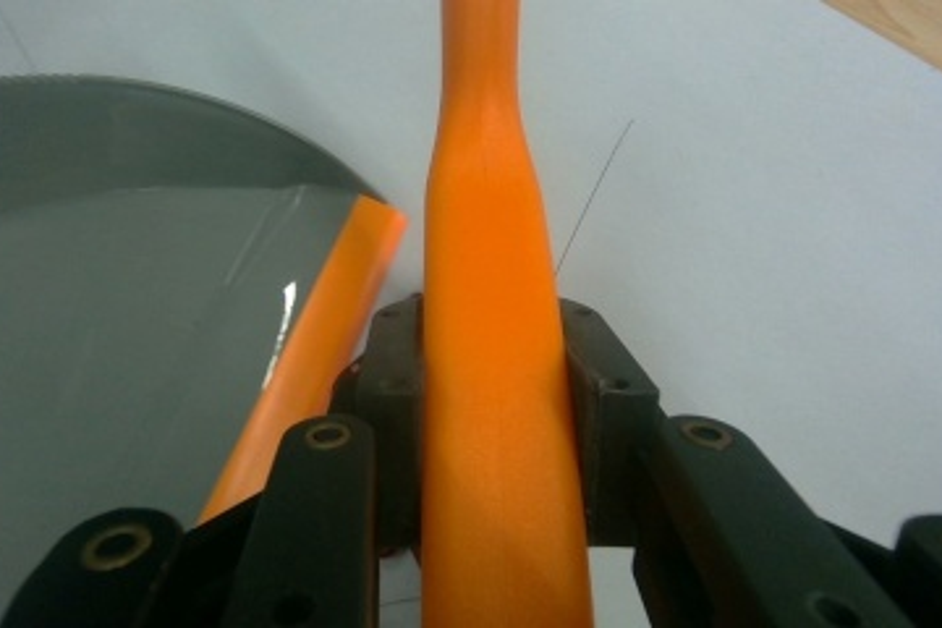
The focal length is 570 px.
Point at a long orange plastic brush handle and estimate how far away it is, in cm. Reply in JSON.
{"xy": [503, 535], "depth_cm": 7.4}
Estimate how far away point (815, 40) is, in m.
0.24
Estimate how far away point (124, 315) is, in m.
0.16
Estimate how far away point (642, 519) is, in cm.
7.6
